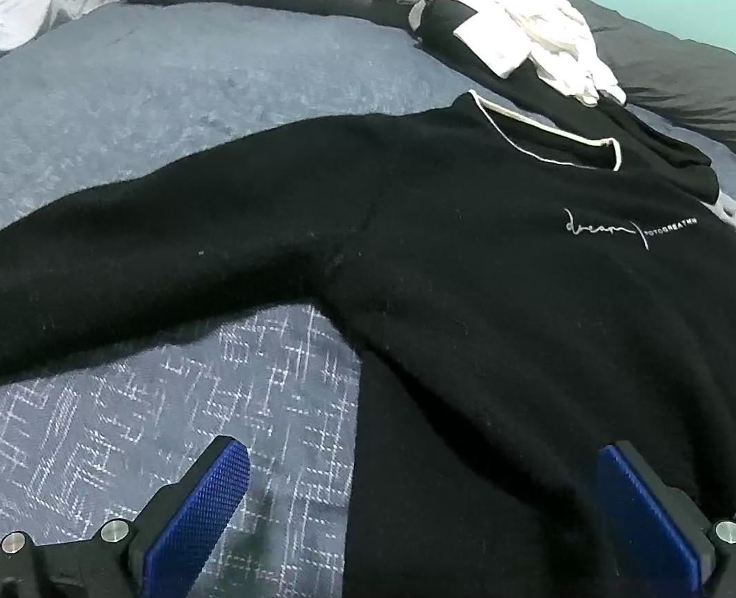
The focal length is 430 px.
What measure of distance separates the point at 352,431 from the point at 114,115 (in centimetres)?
35.7

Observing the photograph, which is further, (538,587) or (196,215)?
(196,215)

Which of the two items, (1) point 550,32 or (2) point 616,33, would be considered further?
(2) point 616,33

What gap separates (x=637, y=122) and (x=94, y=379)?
0.700m

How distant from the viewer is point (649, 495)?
7.3 cm

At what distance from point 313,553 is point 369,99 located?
0.397m

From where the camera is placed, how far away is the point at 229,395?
0.170m

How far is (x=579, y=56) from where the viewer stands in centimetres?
53.1

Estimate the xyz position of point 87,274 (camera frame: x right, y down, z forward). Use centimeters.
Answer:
(-12.7, -1.2, 16.2)

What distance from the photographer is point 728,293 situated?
0.217 meters

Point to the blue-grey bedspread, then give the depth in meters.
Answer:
(110, 120), 0.312 meters

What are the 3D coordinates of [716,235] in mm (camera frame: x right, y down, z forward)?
(270, -54, 249)

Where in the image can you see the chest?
(599, 227)

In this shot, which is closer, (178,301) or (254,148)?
(178,301)

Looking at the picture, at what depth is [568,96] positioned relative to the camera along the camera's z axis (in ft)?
1.680

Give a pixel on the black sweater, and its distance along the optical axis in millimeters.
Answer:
[524,327], 192 millimeters

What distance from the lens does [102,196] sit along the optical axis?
0.666 ft

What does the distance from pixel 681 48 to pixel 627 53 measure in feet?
0.642

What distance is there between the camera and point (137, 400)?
0.159m

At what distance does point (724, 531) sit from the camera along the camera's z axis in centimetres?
5.3
